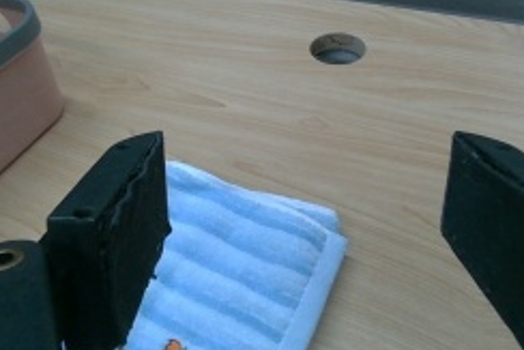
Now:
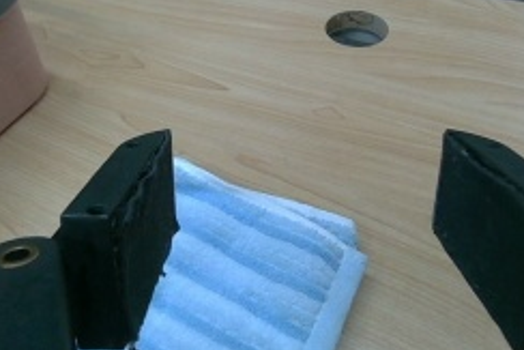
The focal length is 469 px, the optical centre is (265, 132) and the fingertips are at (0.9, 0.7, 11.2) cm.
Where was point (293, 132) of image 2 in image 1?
[282, 140]
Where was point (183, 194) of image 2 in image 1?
[188, 193]
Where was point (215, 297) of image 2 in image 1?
[219, 276]
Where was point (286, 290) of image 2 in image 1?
[279, 269]
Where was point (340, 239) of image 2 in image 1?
[324, 225]
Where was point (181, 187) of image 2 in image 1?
[186, 188]
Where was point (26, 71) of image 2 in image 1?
[46, 96]
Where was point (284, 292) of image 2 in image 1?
[276, 270]
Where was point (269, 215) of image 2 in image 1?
[263, 208]
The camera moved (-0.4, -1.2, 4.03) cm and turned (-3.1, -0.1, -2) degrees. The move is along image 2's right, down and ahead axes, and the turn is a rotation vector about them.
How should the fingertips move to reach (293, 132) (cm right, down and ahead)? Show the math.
Match in image 1: (282, 140)
Lens distortion: small
Corrected for the turn = (282, 140) rotated by (3.1, 0.1, 2) degrees = (283, 115)
Shift in y = 115 − 132 = -17 px
Pixels from centre = 115 − 132 = -17 px
Depth = (focal length × move down − pixels from centre × move ahead) ÷ shift = (469 × (-1.2) − (-17) × 4.03) ÷ (-17) = (-562.8 − (-68.51)) ÷ (-17) = -494.29 ÷ (-17) = 29.1 cm
Right of the camera = (x − centre x) × depth ÷ focal length = (293 − 265) × 29.1 ÷ 469 = 1.7 cm
Down from the camera = (y − centre y) × depth ÷ focal length = (132 − 132) × 29.1 ÷ 469 = 0.0 cm
Offset = (right, down, depth) − fingertips = (1.7, 0.0, 29.1) − (0.9, 0.7, 11.2) = (0.8, -0.7, 17.9) cm
Between the fingers? no
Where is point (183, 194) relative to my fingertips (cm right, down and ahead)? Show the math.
Match in image 1: (188, 193)
Lens distortion: small
Corrected for the turn = (188, 193) rotated by (3.1, 0.1, 2) degrees = (188, 165)
Shift in y = 165 − 194 = -29 px
Pixels from centre = 165 − 132 = 33 px
Depth = (focal length × move down − pixels from centre × move ahead) ÷ shift = (469 × (-1.2) − 33 × 4.03) ÷ (-29) = (-562.8 − 132.99) ÷ (-29) = -695.79 ÷ (-29) = 24.0 cm
Right of the camera = (x − centre x) × depth ÷ focal length = (183 − 265) × 24.0 ÷ 469 = -4.2 cm
Down from the camera = (y − centre y) × depth ÷ focal length = (194 − 132) × 24.0 ÷ 469 = 3.2 cm
Offset = (right, down, depth) − fingertips = (-4.2, 3.2, 24.0) − (0.9, 0.7, 11.2) = (-5.1, 2.5, 12.8) cm
Between the fingers? no
